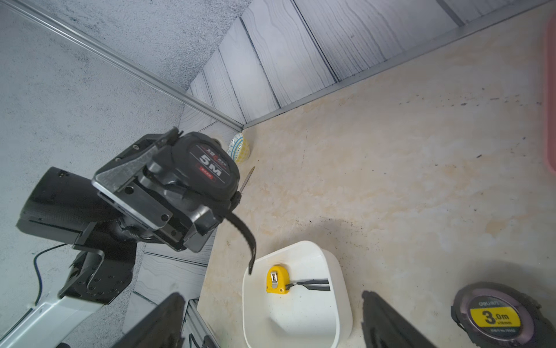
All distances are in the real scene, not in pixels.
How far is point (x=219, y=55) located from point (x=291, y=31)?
about 0.224 m

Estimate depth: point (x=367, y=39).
about 0.392 m

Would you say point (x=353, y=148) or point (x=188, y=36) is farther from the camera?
point (x=188, y=36)

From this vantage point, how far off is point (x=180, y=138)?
about 0.156 m

